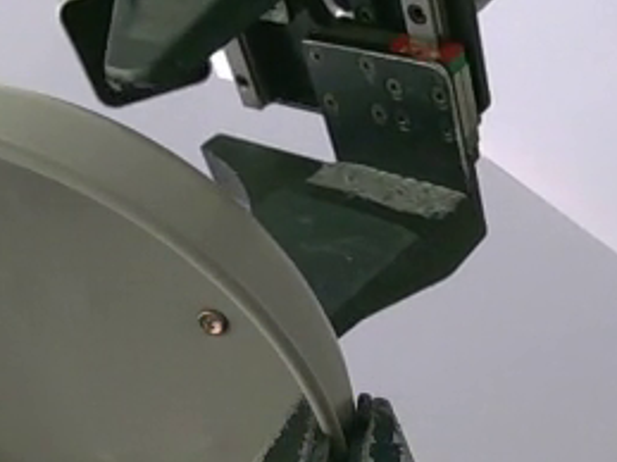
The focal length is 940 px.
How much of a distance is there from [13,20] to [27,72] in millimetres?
53

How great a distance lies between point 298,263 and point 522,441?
651 millimetres

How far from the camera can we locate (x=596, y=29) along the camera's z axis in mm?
790

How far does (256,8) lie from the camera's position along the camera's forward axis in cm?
18.4

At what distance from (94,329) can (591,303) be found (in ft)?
2.74

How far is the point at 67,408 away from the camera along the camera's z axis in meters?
0.17

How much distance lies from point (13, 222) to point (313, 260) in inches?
4.10

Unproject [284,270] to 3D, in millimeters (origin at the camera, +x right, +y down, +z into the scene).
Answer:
(-3, 6, 129)

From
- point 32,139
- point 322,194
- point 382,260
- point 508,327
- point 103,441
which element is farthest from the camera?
point 508,327

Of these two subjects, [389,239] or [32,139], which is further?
[389,239]

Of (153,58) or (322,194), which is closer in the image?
(153,58)

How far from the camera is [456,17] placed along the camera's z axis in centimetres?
23.8

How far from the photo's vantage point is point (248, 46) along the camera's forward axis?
298 mm

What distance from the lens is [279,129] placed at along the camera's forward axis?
89.1cm

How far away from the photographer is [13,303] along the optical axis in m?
0.16

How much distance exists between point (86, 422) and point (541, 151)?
31.85 inches

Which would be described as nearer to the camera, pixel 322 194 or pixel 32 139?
pixel 32 139

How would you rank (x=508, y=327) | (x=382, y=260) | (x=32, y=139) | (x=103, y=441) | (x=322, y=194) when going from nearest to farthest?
1. (x=32, y=139)
2. (x=103, y=441)
3. (x=382, y=260)
4. (x=322, y=194)
5. (x=508, y=327)

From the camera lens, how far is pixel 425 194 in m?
0.26

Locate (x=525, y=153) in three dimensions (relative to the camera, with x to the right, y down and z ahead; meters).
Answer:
(0.219, -0.077, 0.934)

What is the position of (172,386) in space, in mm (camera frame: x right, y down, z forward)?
(-23, 27, 160)

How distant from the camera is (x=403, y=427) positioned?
805 millimetres
